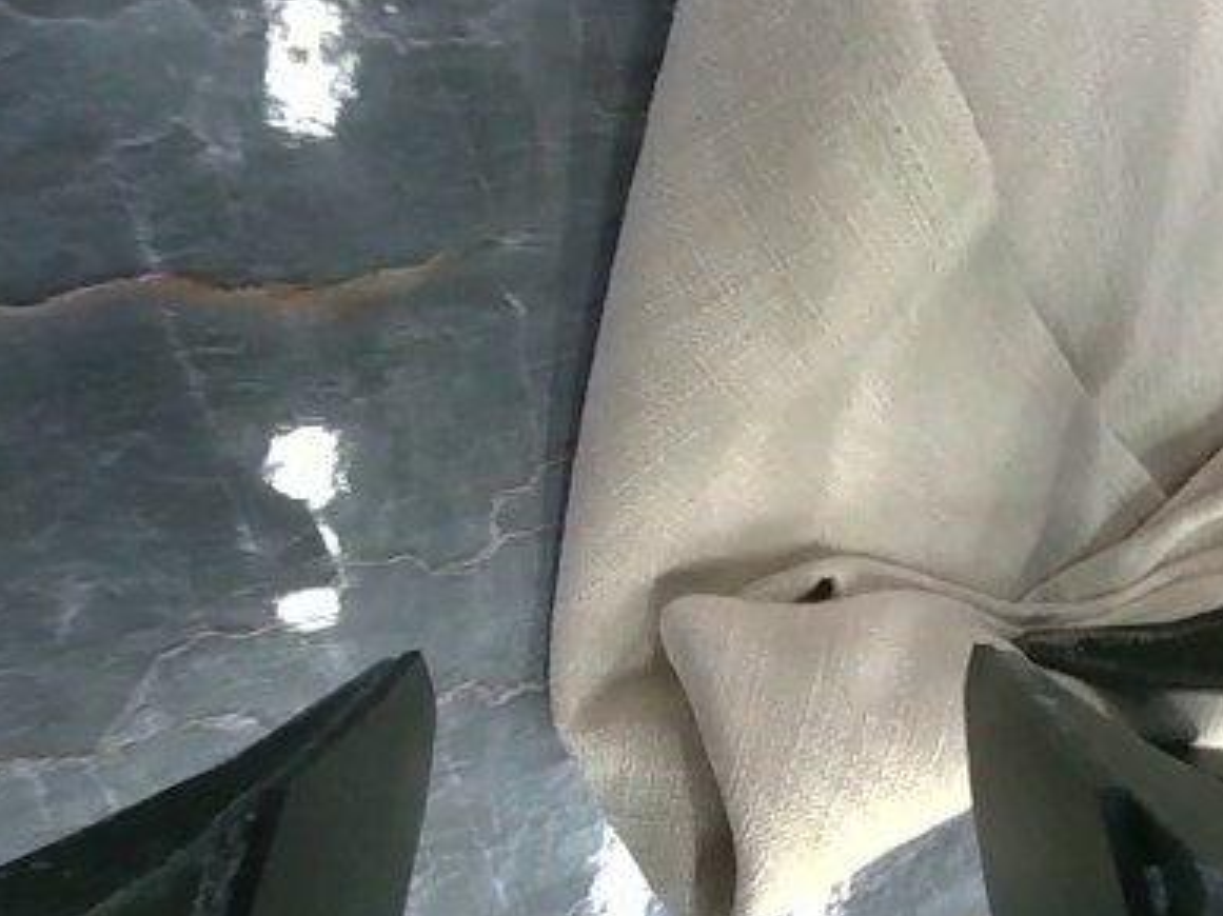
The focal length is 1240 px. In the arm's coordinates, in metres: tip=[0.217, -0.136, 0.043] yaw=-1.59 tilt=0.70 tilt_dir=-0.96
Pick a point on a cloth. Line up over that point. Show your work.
Cloth: pixel (1145, 146)
Where the gripper would land: (568, 572)
Error right in the image ≈ 0.113 m
Error up in the image ≈ 0.046 m
Image right, in the arm's axes = (cos(yaw), sin(yaw)) = (cos(-1.59), sin(-1.59)) = (-0.019, -1.000)
Image up, in the arm's axes = (-sin(yaw), cos(yaw)) = (1.000, -0.019)
Move = error right · image right + error up · image up = 0.113 · (-0.019, -1.000) + 0.046 · (1.000, -0.019) = (0.044, -0.114) m
New position = tip + move = (0.217, -0.136) + (0.044, -0.114) = (0.261, -0.250) m
Length of the move = √(0.044² + (-0.114)²) = 0.122 m
Lined up to begin with (within 0.02 m)? 0.122 ≥ 0.02, so no
